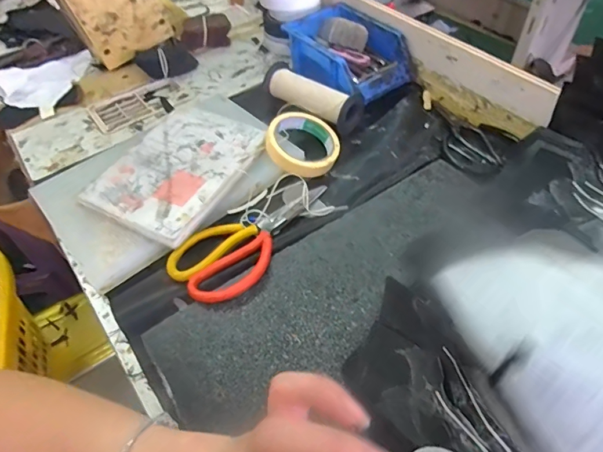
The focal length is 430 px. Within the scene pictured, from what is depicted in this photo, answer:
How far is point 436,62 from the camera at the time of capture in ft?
2.042

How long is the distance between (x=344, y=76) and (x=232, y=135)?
0.602 ft

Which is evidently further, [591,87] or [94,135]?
[94,135]

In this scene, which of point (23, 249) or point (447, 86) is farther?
point (23, 249)

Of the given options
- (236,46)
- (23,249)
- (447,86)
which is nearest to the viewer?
(447,86)

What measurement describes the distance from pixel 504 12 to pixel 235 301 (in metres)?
2.301

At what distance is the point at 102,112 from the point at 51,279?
0.892 m

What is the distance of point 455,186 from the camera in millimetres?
508

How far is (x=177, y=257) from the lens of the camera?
18.71 inches

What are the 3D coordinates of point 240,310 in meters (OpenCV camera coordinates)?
(-0.060, 0.083, 0.420)

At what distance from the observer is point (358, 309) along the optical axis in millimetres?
413

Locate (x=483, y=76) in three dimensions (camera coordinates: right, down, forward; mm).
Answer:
(243, -199, 570)

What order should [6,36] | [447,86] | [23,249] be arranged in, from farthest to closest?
[23,249], [6,36], [447,86]

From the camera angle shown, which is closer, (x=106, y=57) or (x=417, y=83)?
(x=417, y=83)

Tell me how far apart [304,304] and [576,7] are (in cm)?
197.5

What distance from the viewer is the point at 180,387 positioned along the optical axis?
378mm

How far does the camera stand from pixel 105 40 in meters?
0.713

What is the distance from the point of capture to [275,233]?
1.607 ft

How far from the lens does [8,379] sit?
279 millimetres

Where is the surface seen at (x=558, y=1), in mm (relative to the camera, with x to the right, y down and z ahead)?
(981, -857, 1634)

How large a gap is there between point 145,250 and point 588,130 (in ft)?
1.671

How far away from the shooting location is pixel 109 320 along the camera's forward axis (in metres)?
0.443

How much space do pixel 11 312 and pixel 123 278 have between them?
472mm
